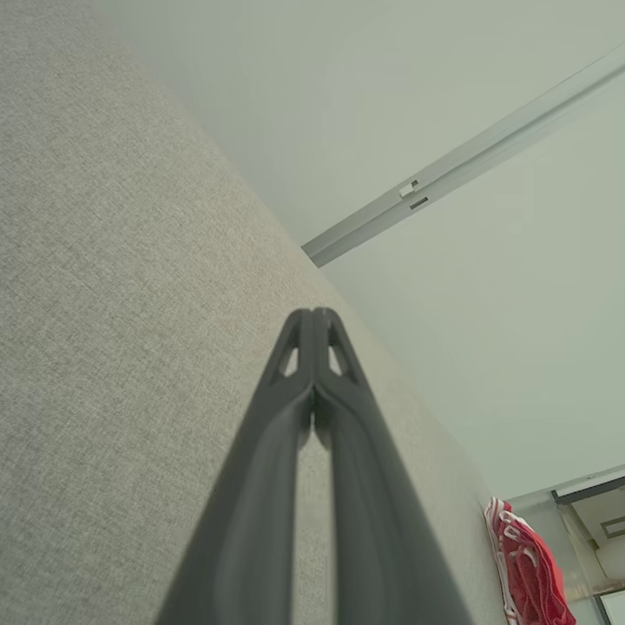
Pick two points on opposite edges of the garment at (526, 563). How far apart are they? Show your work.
Physical span ≈ 6.7 cm
Edges: (500, 571), (552, 556)
Span in pixels = √((552 − 500)² + (571 − 556)²) = 54 px
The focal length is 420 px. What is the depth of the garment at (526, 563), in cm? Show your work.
Depth = focal length × physical span / span in pixels = 420 × 6.7 / 54 = 52.1 cm
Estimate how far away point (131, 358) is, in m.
0.217
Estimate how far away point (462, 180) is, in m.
0.758
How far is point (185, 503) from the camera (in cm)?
20.7
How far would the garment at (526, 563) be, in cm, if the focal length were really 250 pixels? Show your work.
Depth = focal length × physical span / span in pixels = 250 × 6.7 / 54 = 31.0 cm
